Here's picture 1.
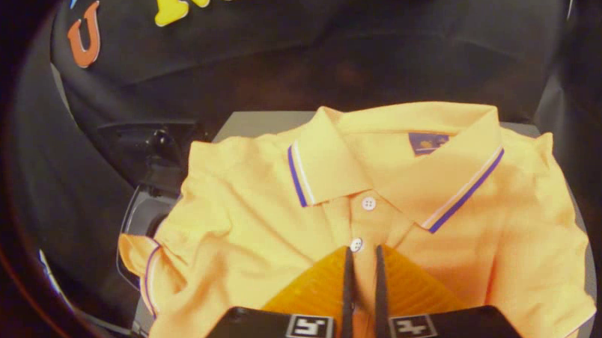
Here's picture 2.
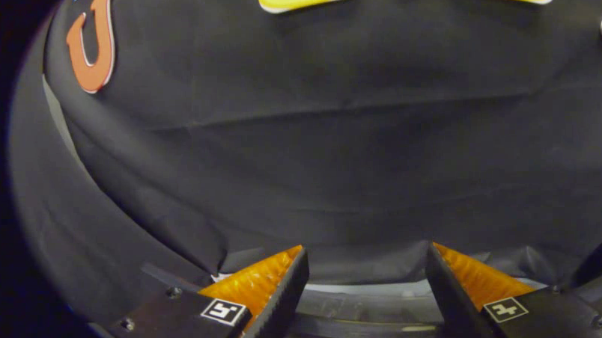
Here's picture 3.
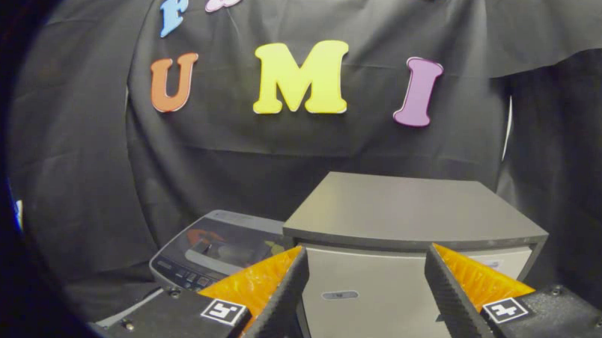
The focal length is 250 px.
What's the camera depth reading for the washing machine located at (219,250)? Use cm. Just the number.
64.8

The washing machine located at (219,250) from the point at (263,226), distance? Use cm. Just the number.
16.0

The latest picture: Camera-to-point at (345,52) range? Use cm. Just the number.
73.0

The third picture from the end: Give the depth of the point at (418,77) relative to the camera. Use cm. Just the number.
47.8

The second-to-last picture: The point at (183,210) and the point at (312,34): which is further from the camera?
point at (183,210)

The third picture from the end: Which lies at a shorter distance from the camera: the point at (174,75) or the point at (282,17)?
point at (282,17)

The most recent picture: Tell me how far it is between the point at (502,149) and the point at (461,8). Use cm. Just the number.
64.8

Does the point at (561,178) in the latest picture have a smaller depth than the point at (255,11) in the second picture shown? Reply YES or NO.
NO.

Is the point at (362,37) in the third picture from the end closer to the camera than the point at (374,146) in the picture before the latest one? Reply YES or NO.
NO.

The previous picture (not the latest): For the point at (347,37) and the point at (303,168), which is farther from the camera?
point at (303,168)

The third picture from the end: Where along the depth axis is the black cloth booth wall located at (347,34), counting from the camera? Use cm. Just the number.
44.8

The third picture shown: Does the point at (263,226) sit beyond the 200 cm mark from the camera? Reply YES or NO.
NO.

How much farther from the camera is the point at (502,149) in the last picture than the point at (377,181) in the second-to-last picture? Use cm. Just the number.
21.8

